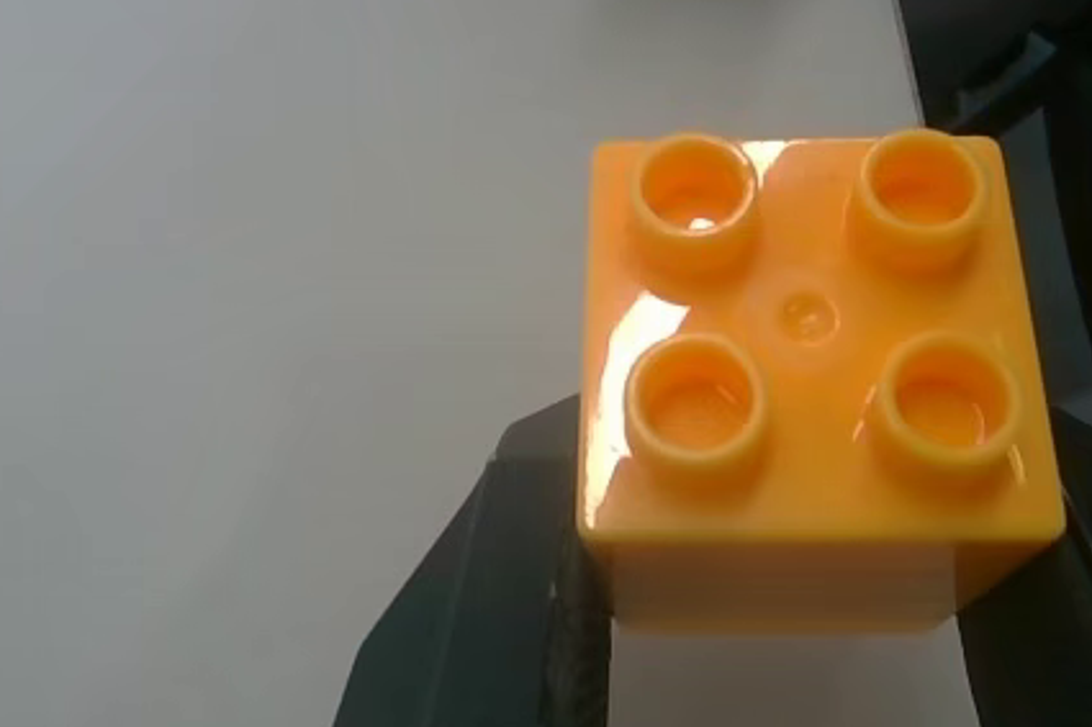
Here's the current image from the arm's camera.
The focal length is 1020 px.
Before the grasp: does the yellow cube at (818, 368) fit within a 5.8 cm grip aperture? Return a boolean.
True

